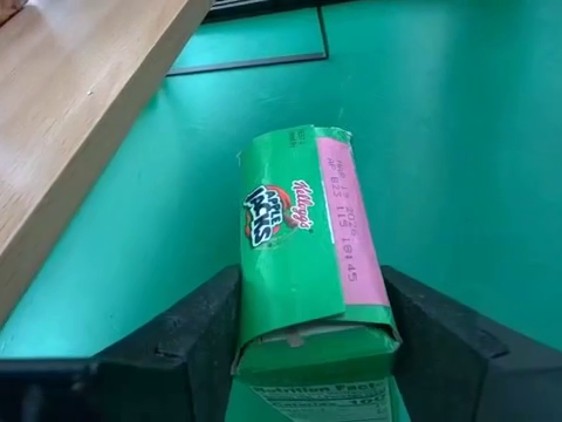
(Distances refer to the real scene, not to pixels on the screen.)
From pixel (25, 179) to pixel (276, 274) it is 0.08 m.
Pixel (256, 233) is at a depth of 0.10 m.
In camera coordinates, pixel (25, 179) has a depth of 0.11 m.
Pixel (555, 273) appears at a camera distance of 0.20 m.
Pixel (432, 378) and pixel (271, 165) sit about 0.07 m from each other.
The distance between the lens and pixel (271, 165) is 0.11 m.
From the viewpoint of this photo, pixel (381, 66) is 0.34 m away.
From the lens, pixel (432, 378) is about 0.07 m away.
